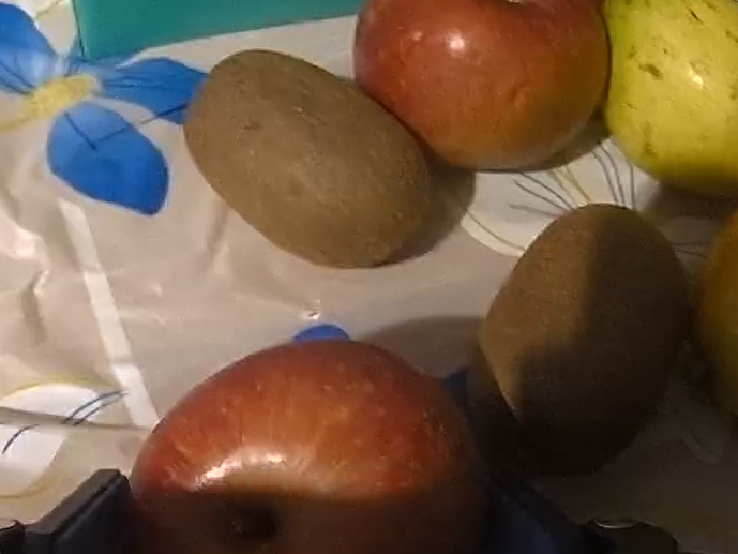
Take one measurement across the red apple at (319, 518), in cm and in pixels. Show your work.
Physical span ≈ 5.6 cm
Edge pixels: (131, 510), (482, 525)
Apparent span = √((482 − 131)² + (525 − 510)²) = 351 px
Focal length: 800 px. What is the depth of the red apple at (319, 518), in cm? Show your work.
Depth = focal length × physical span / apparent span = 800 × 5.6 / 351 = 12.8 cm
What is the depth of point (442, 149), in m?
0.202
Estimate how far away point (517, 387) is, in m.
0.161
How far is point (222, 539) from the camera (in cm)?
11.8
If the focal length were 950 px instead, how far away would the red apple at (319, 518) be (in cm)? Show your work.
Depth = focal length × physical span / apparent span = 950 × 5.6 / 351 = 15.2 cm
